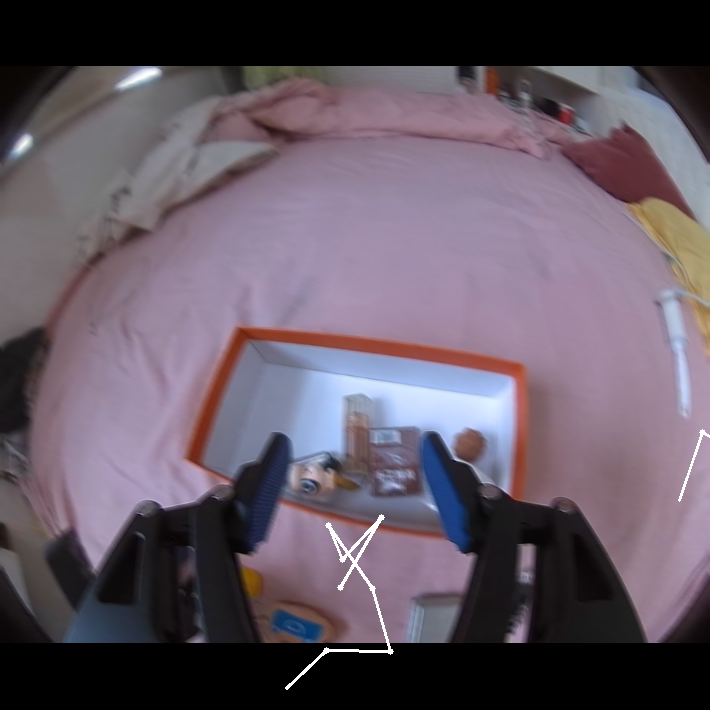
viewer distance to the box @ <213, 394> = 20.2 centimeters
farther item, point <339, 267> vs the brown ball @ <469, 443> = point <339, 267>
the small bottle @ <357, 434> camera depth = 21.7 centimeters
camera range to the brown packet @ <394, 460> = 20.2 centimeters
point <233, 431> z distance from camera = 23.0 centimeters
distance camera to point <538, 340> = 24.3 centimeters
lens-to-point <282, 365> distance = 26.9 centimeters
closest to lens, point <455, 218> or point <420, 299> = point <420, 299>
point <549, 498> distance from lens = 17.3 centimeters
